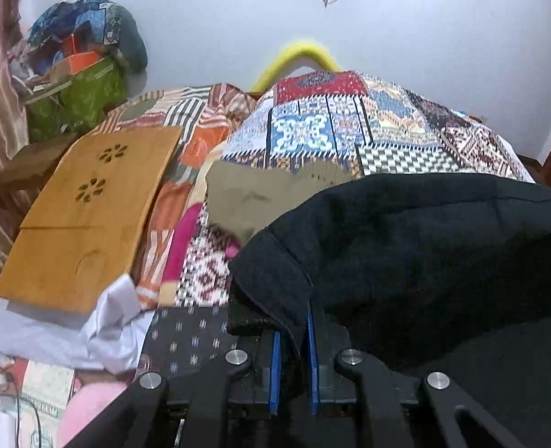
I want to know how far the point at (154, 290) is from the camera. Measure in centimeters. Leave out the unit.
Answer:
41.5
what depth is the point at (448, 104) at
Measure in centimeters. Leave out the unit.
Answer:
141.5
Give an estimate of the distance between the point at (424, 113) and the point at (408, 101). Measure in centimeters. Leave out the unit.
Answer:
6.1
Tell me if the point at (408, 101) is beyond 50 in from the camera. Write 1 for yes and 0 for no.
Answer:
0
